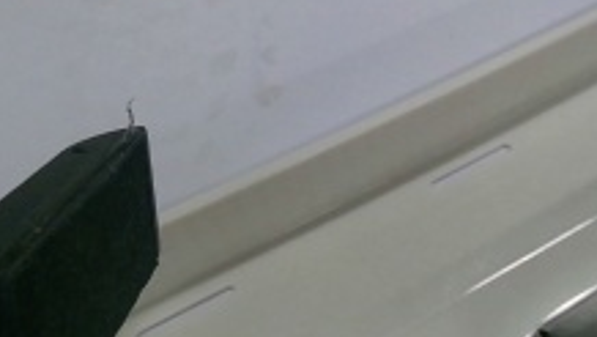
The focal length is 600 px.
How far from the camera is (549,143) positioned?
0.223 meters

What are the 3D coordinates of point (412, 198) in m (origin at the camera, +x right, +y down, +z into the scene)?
(0.043, 0.011, 0.221)

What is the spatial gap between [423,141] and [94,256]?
15.3 cm

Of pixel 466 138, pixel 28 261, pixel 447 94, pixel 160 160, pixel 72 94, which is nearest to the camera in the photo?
pixel 28 261

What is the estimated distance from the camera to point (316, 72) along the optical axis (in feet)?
0.857

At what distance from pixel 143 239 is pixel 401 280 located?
0.422 ft

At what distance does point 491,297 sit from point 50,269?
0.160 meters

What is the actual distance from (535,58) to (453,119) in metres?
0.038

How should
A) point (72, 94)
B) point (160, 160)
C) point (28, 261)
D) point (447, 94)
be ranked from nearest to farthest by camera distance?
point (28, 261), point (447, 94), point (160, 160), point (72, 94)

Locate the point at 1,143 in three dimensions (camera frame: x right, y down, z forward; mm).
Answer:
(-126, -11, 266)

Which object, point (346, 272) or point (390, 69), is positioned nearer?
point (346, 272)

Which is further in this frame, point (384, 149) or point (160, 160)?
point (160, 160)

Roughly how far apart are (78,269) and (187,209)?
0.388 feet

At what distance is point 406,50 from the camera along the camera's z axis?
261 mm

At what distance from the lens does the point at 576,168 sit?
0.216 metres

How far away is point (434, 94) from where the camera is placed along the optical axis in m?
0.200

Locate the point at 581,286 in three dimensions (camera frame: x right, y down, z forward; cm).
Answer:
(9.5, 3.9, 19.5)

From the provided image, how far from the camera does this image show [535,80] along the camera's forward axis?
0.719ft

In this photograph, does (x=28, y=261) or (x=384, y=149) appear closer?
(x=28, y=261)

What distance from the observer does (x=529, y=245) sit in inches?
8.06

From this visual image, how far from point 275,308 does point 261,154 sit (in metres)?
0.064

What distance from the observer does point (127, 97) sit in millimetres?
270

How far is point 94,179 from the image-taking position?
8.1 centimetres
